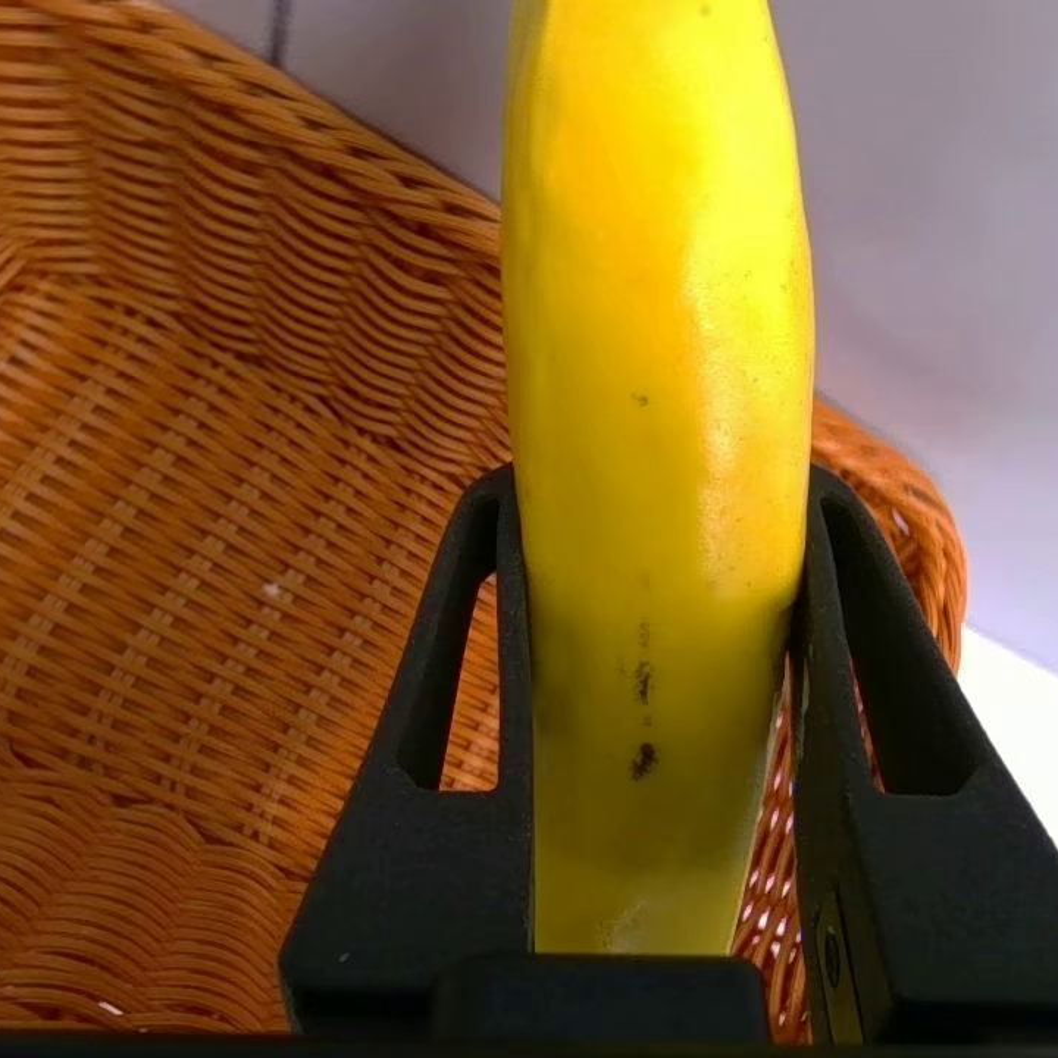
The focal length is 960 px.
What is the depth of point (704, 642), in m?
0.098
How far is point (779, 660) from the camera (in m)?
0.105
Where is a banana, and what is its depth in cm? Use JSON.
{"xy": [656, 240], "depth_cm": 8.6}
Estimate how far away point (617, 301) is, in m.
0.088
